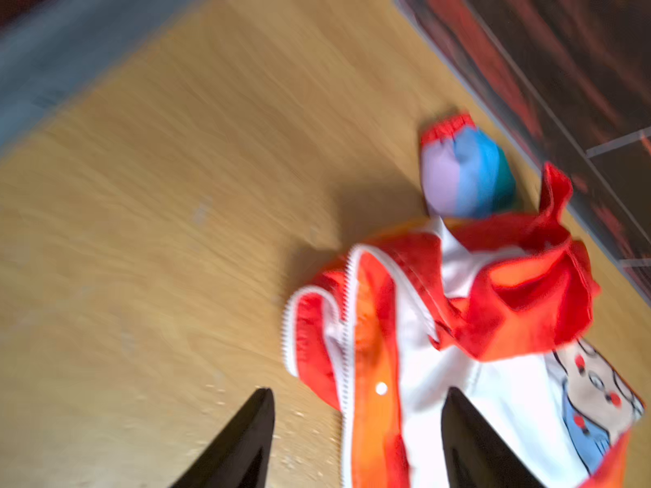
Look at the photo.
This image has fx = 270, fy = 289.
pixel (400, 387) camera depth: 8.0 in
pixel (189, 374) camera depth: 7.6 in
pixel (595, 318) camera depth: 13.6 in
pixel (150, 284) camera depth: 7.7 in
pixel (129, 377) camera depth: 7.2 in
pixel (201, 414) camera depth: 7.6 in
